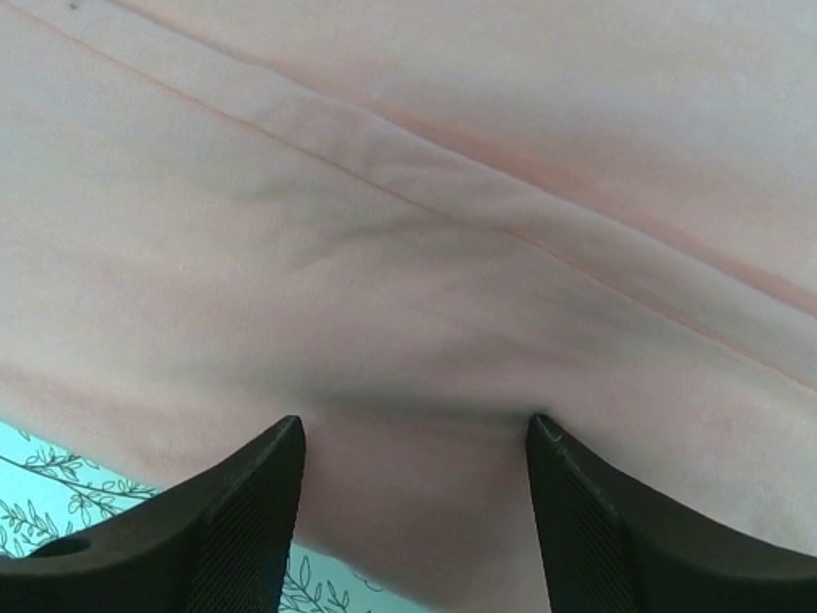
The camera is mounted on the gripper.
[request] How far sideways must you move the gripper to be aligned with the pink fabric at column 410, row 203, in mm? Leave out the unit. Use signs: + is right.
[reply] -1
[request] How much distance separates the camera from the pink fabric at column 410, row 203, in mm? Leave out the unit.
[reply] 141
